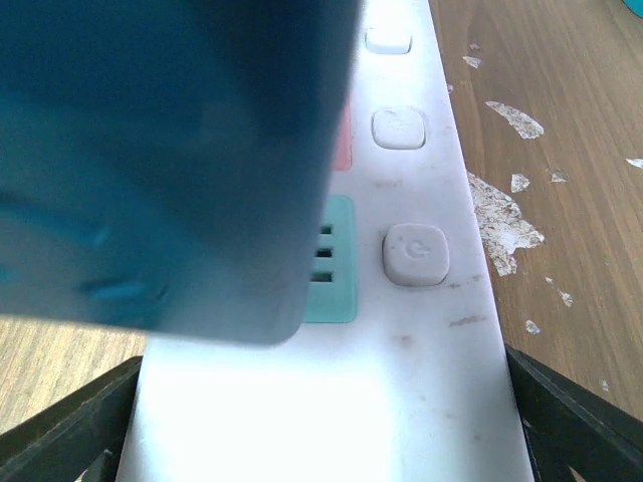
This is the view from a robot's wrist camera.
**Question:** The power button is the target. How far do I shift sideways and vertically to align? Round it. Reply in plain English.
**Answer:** The offset is 2 centimetres to the right and 3 centimetres up.

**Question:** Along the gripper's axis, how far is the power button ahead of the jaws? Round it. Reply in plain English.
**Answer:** 1 centimetre more.

